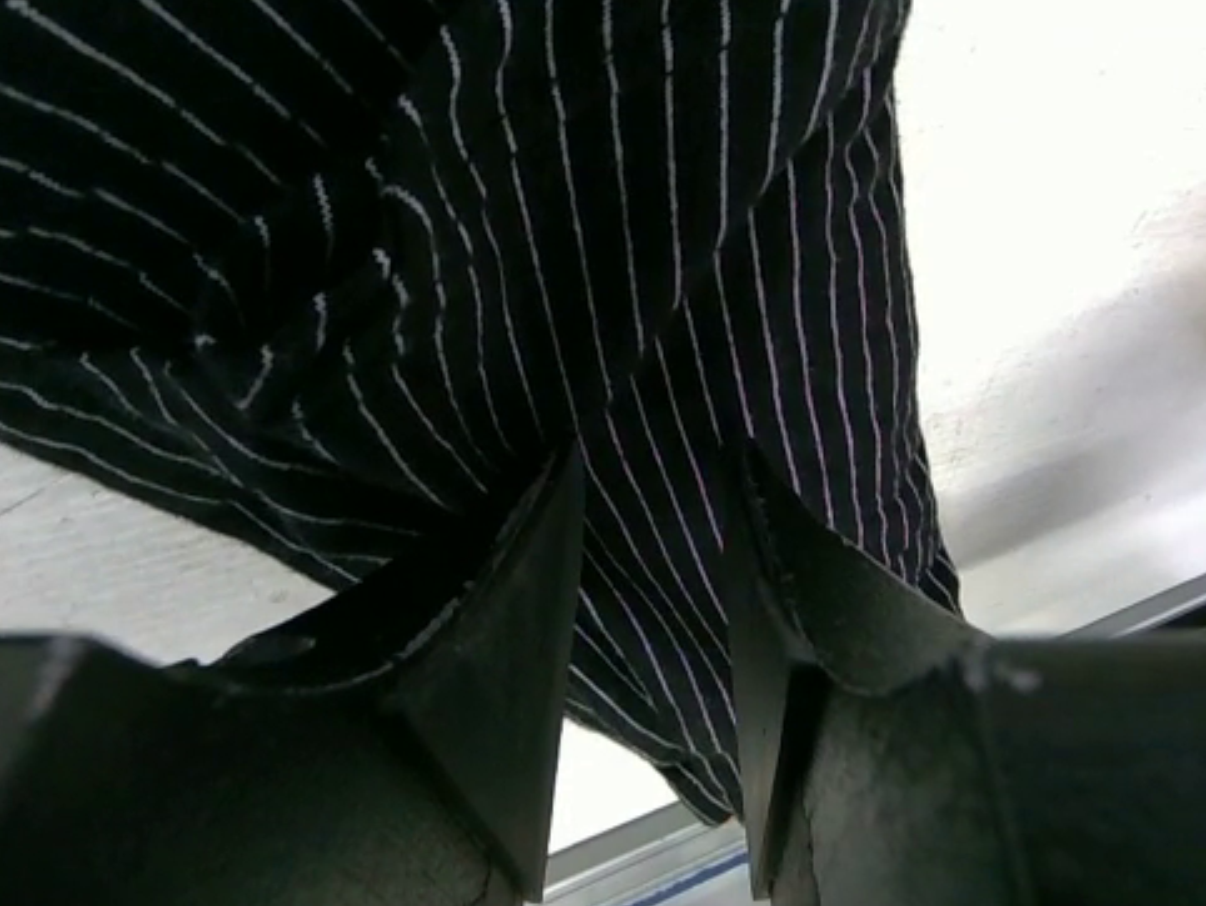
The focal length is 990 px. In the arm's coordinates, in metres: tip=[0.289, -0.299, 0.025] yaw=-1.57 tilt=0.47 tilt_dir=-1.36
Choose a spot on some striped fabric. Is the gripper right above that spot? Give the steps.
Striped fabric: at (396, 101)
Where the gripper would land: (652, 447)
Offset right in the image ≈ -0.025 m
Offset up in the image ≈ 0.066 m
Image right, in the arm's axes = (cos(yaw), sin(yaw)) = (cos(-1.57), sin(-1.57)) = (0.001, -1.000)
Image up, in the arm's axes = (-sin(yaw), cos(yaw)) = (1.000, 0.001)
Move = offset right × image right + offset up × image up = -0.025 × (0.001, -1.000) + 0.066 × (1.000, 0.001) = (0.066, 0.025) m
New position = tip + move = (0.289, -0.299) + (0.066, 0.025) = (0.355, -0.274) m
Length of the move = √(0.066² + 0.025²) = 0.071 m
Lined up (within 0.02 m)? 0.071 ≥ 0.02, so no
